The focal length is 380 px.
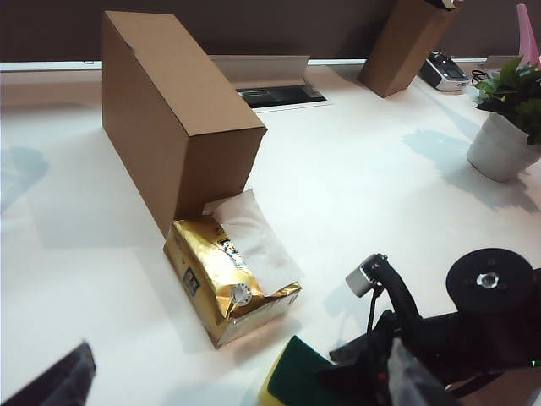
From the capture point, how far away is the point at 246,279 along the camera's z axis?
1.311ft

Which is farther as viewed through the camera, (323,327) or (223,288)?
(323,327)

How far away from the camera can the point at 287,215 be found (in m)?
0.584

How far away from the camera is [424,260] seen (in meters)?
0.623

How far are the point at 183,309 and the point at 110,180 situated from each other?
0.683 ft

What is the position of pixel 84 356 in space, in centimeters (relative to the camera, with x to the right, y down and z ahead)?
(-4.7, 3.7, 9.4)

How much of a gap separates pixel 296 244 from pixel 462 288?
0.271m

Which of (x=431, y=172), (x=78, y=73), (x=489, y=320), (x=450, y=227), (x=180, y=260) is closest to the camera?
(x=489, y=320)

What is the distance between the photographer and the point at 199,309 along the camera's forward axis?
40.8 centimetres

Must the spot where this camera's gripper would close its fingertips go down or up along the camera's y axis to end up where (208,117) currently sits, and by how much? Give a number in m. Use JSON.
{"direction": "up", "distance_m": 0.124}

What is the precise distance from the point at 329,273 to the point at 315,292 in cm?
4.2

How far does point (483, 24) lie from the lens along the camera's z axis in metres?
1.389

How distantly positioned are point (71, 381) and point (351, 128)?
812 mm

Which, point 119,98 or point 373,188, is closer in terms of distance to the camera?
point 119,98

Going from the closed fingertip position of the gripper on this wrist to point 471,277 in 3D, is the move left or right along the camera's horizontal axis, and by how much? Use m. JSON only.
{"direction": "right", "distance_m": 0.163}

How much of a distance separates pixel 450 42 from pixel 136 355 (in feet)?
4.702

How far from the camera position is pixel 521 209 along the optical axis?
2.828 ft

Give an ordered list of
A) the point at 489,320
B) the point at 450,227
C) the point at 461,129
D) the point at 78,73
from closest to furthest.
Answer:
1. the point at 489,320
2. the point at 78,73
3. the point at 450,227
4. the point at 461,129

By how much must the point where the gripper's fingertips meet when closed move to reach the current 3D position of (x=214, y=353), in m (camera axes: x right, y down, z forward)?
(-0.057, 0.118, 0.306)

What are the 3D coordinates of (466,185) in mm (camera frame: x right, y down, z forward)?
(414, -40, 847)

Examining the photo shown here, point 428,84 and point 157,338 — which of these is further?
point 428,84

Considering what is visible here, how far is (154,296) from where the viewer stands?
0.422 m

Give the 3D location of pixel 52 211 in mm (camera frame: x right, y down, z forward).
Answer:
(-263, 9, 450)

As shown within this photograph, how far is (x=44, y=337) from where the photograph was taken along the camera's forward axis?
357mm

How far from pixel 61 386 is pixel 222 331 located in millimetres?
311

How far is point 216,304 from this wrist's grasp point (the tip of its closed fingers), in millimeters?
302

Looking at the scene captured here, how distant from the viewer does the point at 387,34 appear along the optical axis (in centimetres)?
94.7
